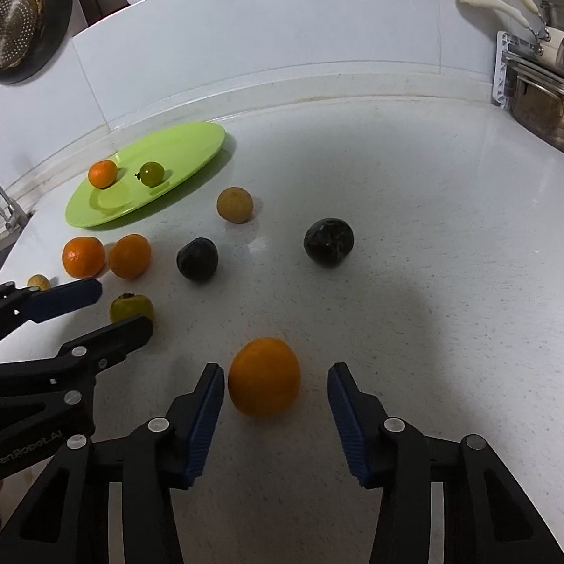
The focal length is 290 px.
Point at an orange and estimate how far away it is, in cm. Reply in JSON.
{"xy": [265, 371], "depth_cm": 11.2}
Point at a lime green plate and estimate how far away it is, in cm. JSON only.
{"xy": [184, 147], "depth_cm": 31.7}
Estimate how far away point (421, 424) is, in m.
0.109
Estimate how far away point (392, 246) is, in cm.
17.4
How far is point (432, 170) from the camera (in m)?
0.220
